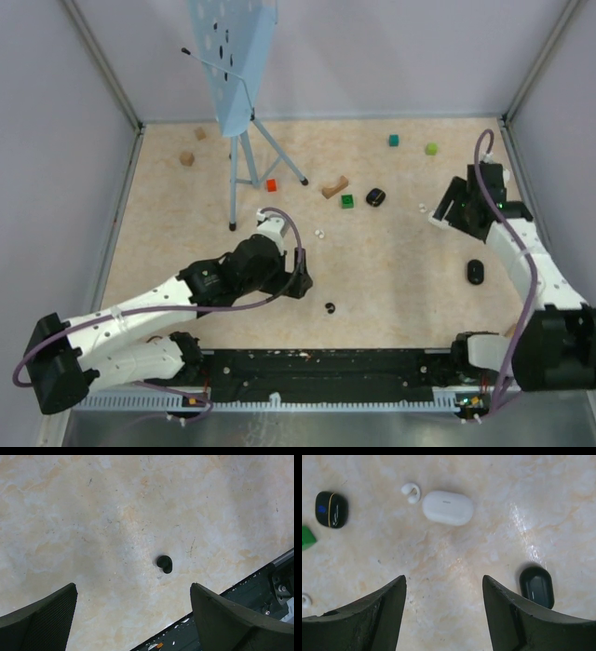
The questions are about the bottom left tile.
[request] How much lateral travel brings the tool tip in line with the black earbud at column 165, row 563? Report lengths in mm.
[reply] 43 millimetres to the right
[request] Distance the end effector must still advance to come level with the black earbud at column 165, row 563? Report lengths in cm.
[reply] 9.3 centimetres
